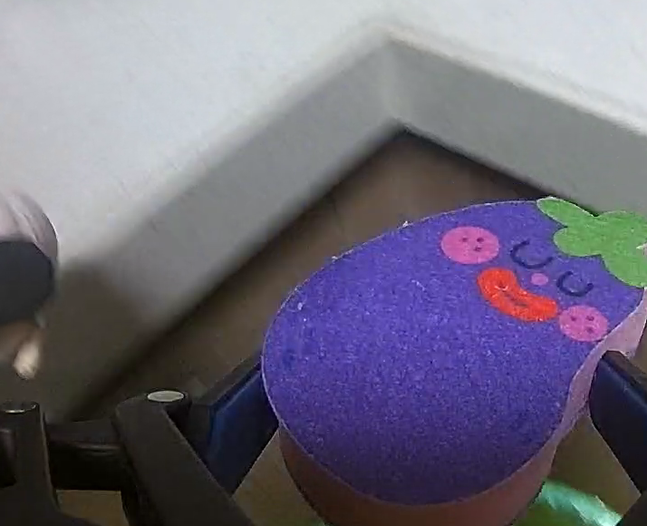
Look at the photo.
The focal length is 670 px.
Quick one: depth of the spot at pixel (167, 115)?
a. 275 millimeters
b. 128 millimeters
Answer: a. 275 millimeters
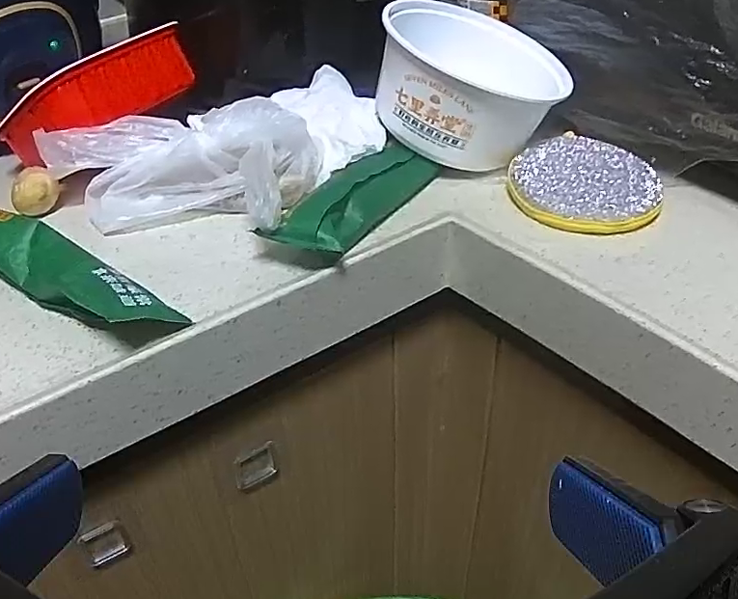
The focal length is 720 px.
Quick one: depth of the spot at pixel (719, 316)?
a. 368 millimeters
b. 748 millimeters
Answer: a. 368 millimeters
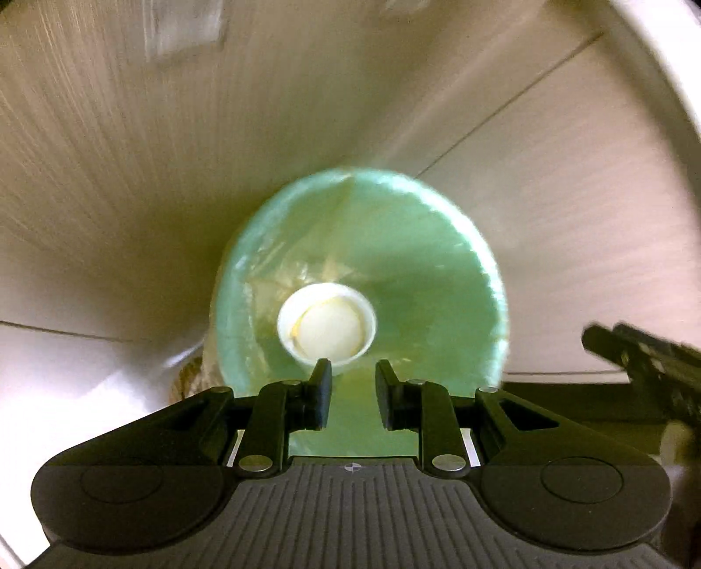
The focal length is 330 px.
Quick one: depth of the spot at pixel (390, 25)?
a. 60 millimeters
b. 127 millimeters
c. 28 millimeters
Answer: b. 127 millimeters
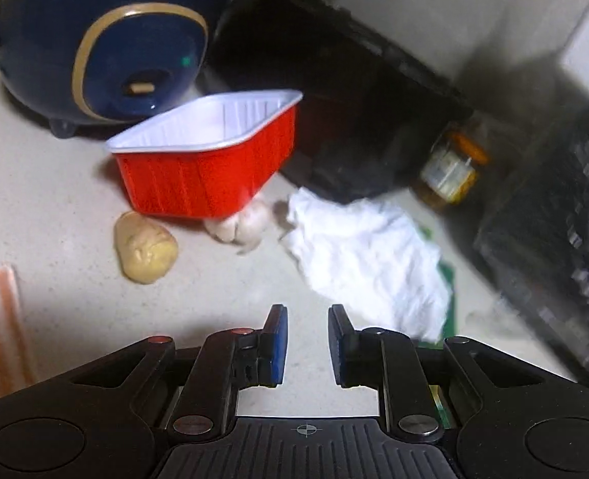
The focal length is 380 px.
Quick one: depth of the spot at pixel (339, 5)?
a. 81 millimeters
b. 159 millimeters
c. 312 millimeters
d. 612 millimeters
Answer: d. 612 millimeters
